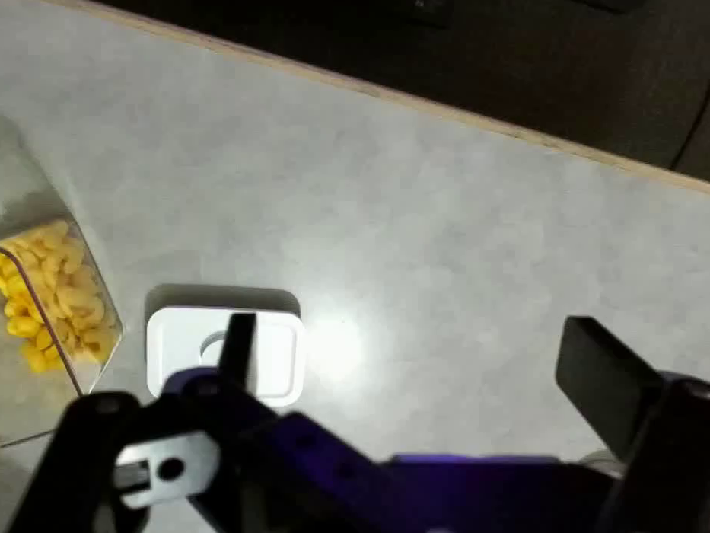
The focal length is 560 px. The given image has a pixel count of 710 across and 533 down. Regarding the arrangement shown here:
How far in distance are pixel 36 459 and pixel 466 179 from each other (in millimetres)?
560

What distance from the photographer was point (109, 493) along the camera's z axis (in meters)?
0.09

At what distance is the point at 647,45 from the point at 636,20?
2.57 inches

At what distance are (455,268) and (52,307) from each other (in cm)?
39.9

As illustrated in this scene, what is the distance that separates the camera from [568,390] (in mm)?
161

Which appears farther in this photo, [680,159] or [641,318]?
[680,159]

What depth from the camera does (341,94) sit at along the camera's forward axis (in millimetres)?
541

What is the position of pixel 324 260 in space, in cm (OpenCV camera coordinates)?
(-3.3, -0.6, 58.5)

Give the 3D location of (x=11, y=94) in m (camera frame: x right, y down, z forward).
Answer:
(-0.318, -0.159, 0.495)

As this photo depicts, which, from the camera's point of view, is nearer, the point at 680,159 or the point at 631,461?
the point at 631,461

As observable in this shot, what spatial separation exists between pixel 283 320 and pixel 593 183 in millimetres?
353

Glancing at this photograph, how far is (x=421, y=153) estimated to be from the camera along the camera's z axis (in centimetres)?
56.9

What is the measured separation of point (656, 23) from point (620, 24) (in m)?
0.09

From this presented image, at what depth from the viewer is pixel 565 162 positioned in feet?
1.95

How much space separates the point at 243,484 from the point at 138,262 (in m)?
0.50

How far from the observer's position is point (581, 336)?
154mm

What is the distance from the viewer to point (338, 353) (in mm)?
616

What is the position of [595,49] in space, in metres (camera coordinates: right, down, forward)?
(0.554, -0.505, 1.351)

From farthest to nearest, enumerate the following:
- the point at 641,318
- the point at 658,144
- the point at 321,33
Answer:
the point at 658,144, the point at 321,33, the point at 641,318

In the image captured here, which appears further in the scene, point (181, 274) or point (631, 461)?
point (181, 274)

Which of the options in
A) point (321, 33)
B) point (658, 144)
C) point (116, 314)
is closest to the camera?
point (116, 314)

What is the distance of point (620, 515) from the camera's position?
3.04 inches

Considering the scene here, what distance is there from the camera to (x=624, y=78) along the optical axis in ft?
4.53
